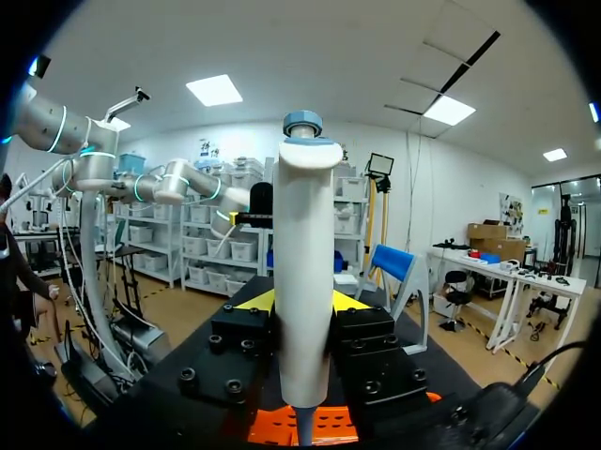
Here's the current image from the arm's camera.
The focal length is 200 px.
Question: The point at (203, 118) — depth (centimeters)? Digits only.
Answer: 263.0

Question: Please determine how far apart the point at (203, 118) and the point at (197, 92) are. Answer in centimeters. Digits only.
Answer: 82.2

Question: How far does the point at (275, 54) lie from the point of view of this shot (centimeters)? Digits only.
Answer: 139.5

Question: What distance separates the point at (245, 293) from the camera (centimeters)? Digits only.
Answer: 79.7

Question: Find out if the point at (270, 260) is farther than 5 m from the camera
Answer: nope

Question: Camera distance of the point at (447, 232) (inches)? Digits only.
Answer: 104.2

